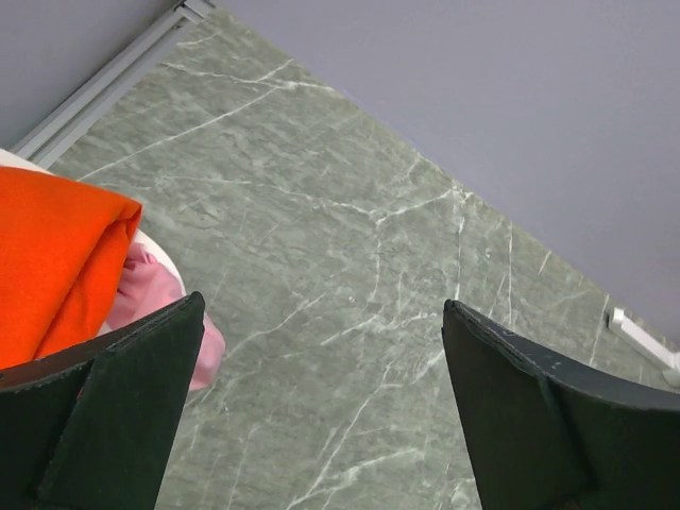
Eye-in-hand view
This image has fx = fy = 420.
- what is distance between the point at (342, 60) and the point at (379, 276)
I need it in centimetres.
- 29.4 centimetres.
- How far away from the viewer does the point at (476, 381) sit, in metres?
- 0.113 metres.
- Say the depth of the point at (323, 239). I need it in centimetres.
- 48.8 centimetres.
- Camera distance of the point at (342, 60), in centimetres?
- 55.2 centimetres.
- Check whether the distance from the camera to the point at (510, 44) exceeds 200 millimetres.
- Yes.
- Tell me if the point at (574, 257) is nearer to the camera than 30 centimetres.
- No.
